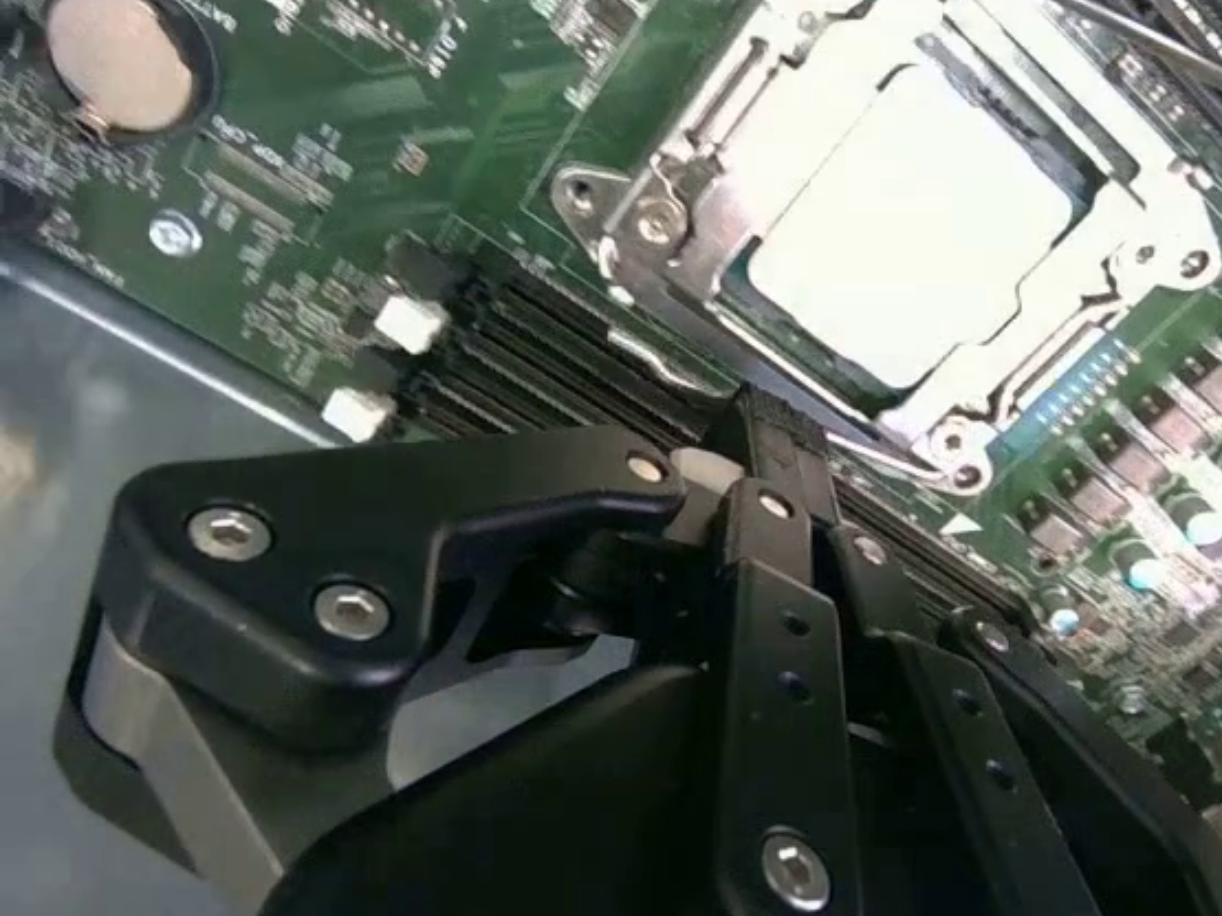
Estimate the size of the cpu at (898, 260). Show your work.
Actual size ≈ 4.4 cm
Opposite edges: (829, 347), (1003, 130)
Size in the image = sqrt((1003 - 829)^2 + (347 - 130)^2) = 278 px
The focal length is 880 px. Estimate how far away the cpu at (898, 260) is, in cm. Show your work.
Distance from the camera = focal length * actual size / size in the image = 880 * 4.4 / 278 = 13.9 cm
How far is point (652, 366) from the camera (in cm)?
16.4
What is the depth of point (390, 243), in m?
0.152
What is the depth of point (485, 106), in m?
0.140
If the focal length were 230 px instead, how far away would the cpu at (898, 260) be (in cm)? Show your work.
Distance from the camera = focal length * actual size / size in the image = 230 * 4.4 / 278 = 3.6 cm
